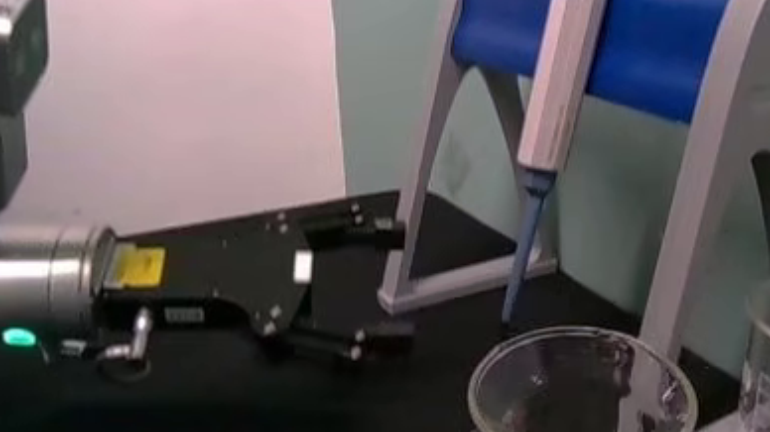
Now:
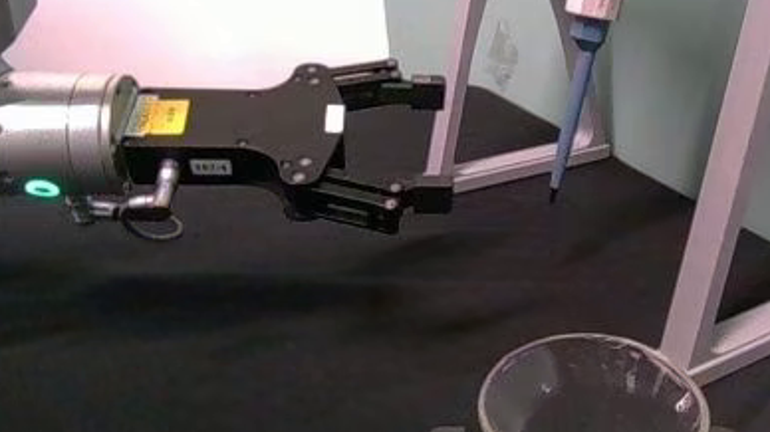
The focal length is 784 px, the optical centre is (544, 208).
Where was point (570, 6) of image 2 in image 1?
[522, 155]
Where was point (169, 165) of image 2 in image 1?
[145, 314]
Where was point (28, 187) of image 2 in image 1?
[6, 336]
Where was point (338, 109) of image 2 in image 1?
[306, 257]
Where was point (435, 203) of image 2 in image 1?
[396, 348]
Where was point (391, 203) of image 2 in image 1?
[356, 351]
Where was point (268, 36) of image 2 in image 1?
[225, 137]
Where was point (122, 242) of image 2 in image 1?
[80, 364]
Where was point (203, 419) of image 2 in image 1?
out of view
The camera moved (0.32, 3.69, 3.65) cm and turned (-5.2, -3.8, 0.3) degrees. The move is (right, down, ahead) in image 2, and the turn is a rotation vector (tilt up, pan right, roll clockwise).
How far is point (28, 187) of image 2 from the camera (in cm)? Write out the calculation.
Same point in image 1: (6, 336)
Lens distortion: too large to triangulate
Depth ~ 34.4 cm
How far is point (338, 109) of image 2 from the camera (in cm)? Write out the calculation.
Same point in image 1: (306, 257)
Lens distortion: small
Corrected for the turn = (306, 257) rotated by (5.2, 3.8, -0.3) degrees = (362, 187)
Disparity in y = 187 - 109 = 78 px
Pixels from centre = 187 - 208 = -21 px
Depth = (focal length * move down - pixels from centre * move ahead) / disparity = (784 * 3.69 - (-21) * 3.65) / 78 = (2892.96 - (-76.65)) / 78 = 2969.61 / 78 = 38.1 cm
